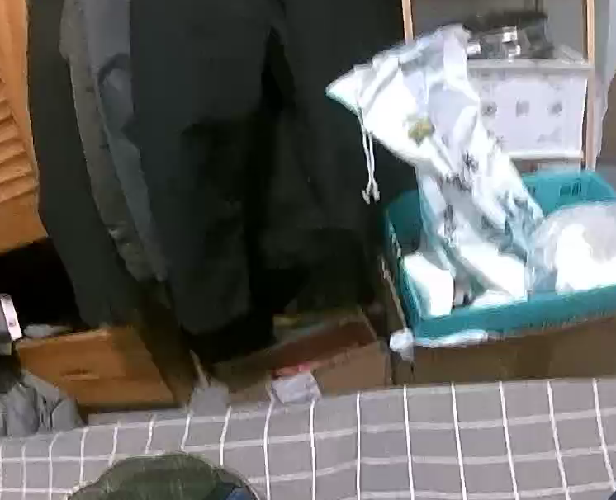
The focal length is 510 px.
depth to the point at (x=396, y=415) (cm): 39.4
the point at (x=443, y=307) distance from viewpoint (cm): 59.6
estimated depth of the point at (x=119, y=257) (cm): 67.8
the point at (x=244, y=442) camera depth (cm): 41.0
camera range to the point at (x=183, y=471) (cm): 37.0
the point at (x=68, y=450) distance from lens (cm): 44.8
